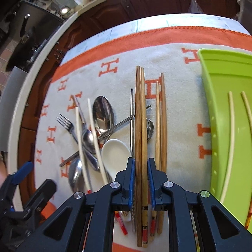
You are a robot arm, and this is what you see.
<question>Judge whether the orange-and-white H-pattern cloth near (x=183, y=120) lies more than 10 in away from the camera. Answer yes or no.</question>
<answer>No.</answer>
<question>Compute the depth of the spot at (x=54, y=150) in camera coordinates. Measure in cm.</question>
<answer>Approximately 25.3 cm.</answer>
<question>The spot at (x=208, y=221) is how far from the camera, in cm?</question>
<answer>Its depth is about 3.5 cm.</answer>
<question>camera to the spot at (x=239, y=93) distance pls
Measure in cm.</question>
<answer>It's roughly 10.9 cm from the lens.</answer>
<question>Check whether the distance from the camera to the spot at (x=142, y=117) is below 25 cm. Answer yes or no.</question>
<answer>Yes.</answer>
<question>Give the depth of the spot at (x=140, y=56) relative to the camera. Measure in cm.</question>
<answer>Close to 20.4 cm.</answer>
